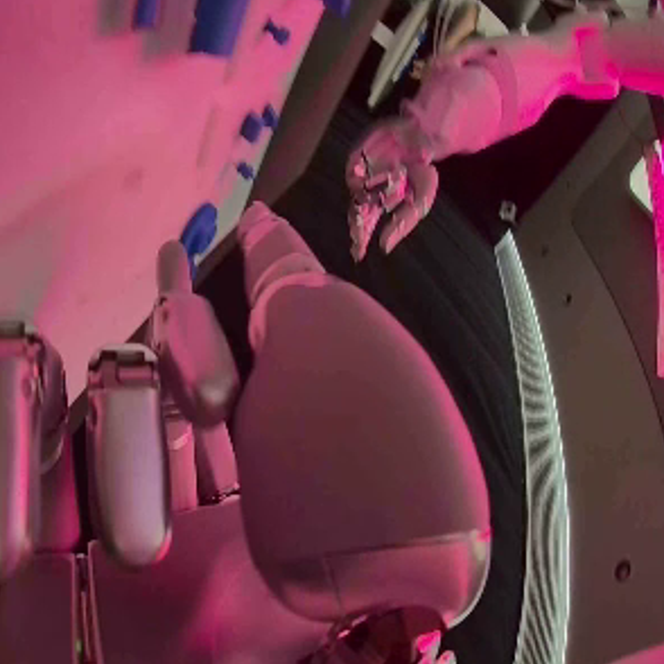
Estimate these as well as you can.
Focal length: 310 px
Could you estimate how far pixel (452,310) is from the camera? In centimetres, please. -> Maybe 189.6 centimetres.
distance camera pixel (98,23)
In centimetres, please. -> I'd estimate 7.2 centimetres.
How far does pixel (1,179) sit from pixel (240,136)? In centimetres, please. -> Straight line: 24.3 centimetres.
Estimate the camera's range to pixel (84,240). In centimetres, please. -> Looks like 13.9 centimetres.
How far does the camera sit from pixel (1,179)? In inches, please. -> 2.5 inches.
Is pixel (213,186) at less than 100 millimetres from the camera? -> nope
